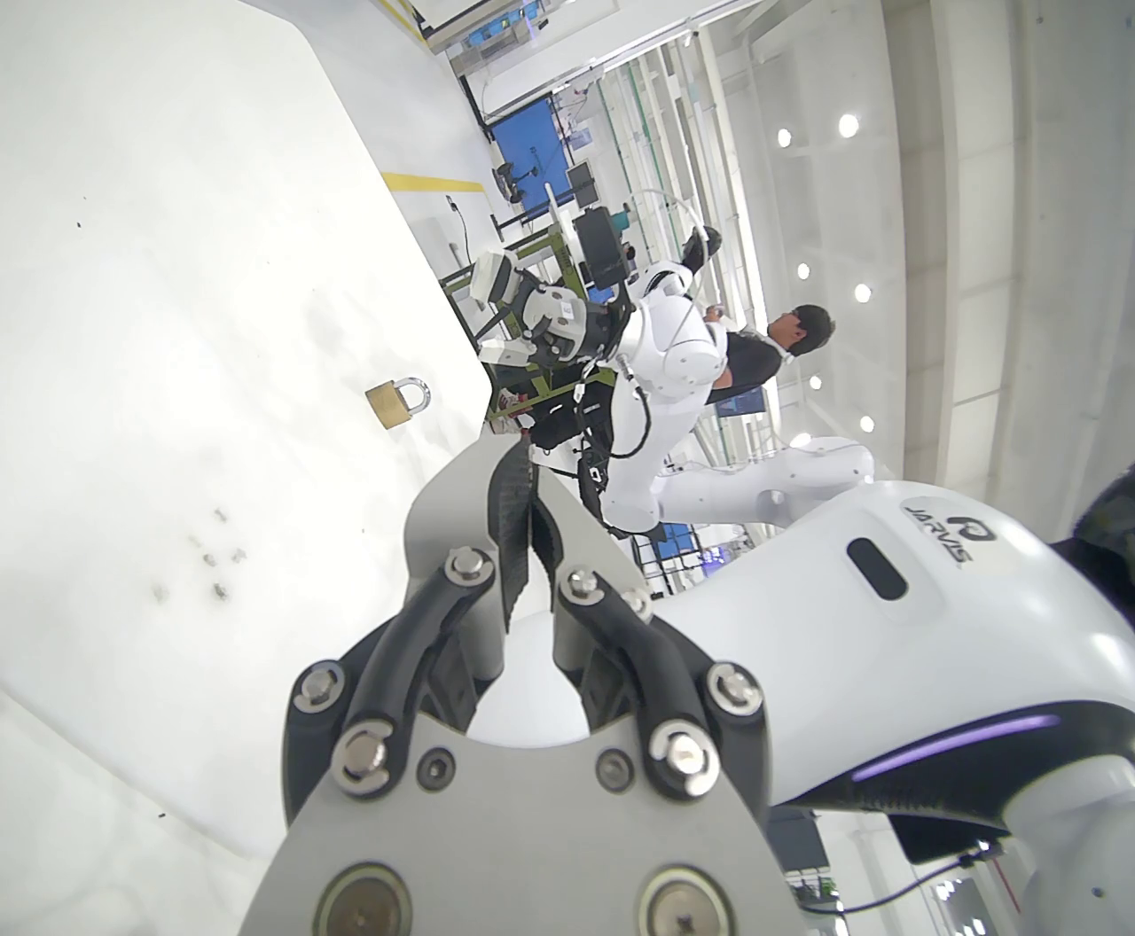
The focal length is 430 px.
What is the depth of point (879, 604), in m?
0.329
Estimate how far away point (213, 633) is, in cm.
22.4
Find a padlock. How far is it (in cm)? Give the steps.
Pixel: (396, 404)
Opposite edges: (392, 380), (409, 420)
Apparent size = sqrt((409 - 392)**2 + (420 - 380)**2) = 43 px
Physical size ~ 4.4 cm
Distance = focal length * physical size / apparent size = 430 * 4.4 / 43 = 44.0 cm
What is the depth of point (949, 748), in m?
0.274
